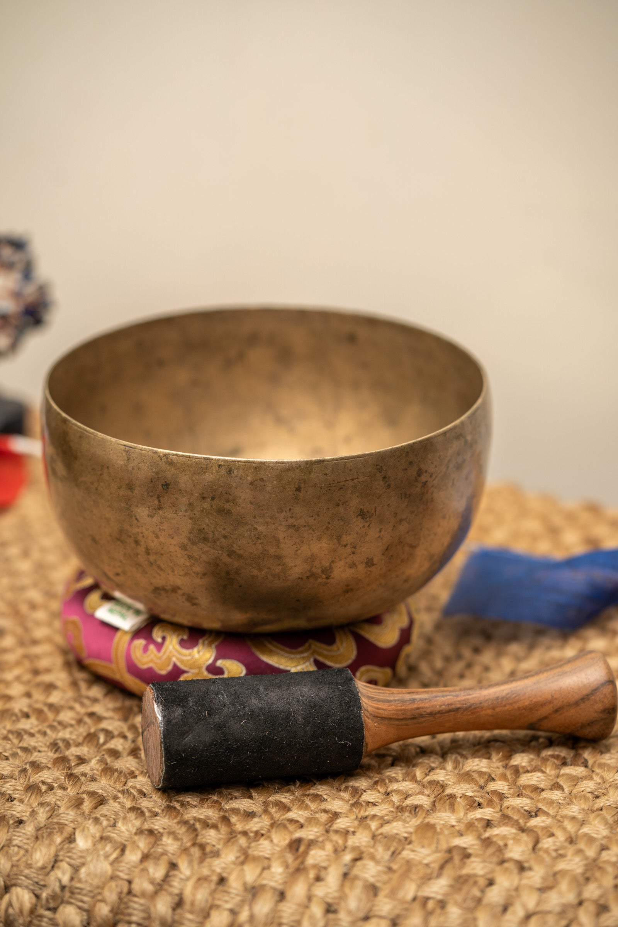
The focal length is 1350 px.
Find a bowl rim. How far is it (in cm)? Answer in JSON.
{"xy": [260, 307], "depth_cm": 59.5}
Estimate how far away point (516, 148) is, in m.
0.758
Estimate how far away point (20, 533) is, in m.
0.638
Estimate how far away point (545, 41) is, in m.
0.721
